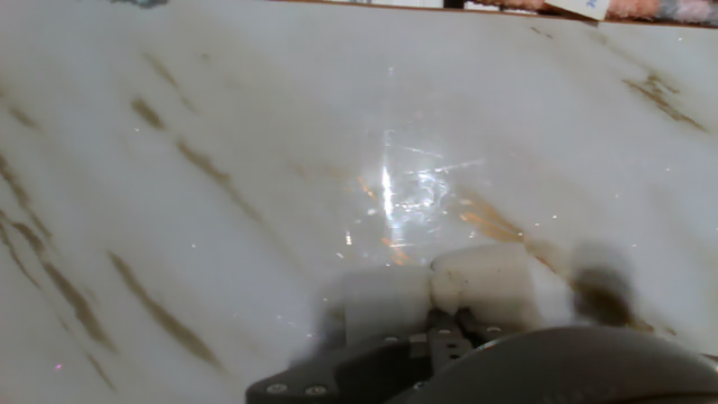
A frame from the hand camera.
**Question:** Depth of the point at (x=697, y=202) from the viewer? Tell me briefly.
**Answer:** Around 0.230 meters.

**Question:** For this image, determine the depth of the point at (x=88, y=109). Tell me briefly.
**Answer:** Somewhere near 0.236 meters.

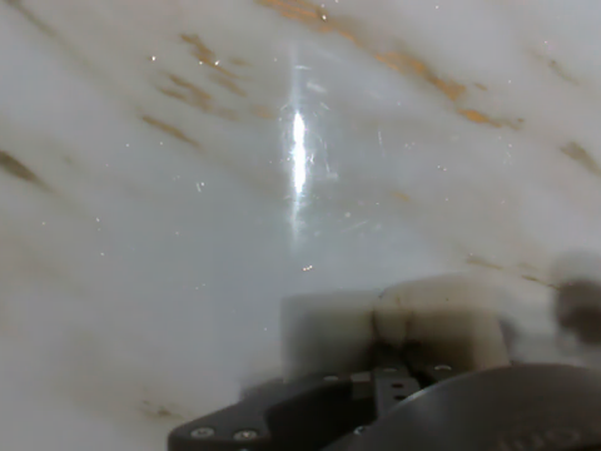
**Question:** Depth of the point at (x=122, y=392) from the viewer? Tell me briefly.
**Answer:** Around 0.251 meters.

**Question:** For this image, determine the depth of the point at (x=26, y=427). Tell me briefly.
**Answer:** Somewhere near 0.252 meters.

